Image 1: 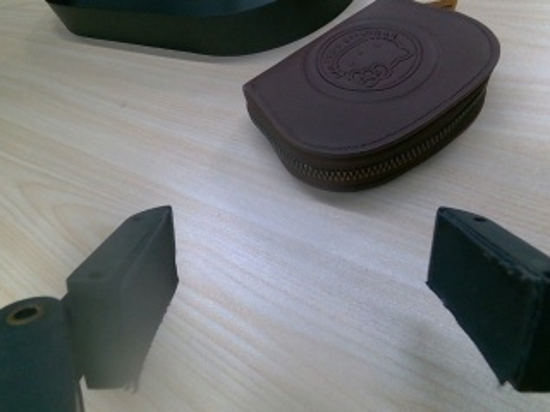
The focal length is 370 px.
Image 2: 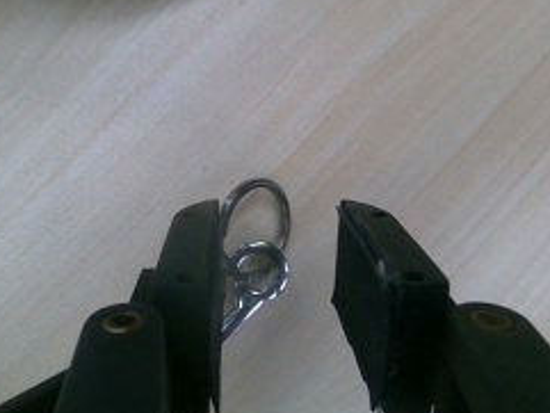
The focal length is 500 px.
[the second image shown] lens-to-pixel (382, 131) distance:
0.164m
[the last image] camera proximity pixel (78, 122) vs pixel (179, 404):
pixel (179, 404)
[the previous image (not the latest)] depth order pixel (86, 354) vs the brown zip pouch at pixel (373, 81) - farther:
the brown zip pouch at pixel (373, 81)
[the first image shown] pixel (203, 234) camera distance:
0.176m
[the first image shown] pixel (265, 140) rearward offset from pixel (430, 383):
0.076m
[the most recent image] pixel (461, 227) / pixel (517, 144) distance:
0.034m
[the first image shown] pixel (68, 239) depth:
0.196m
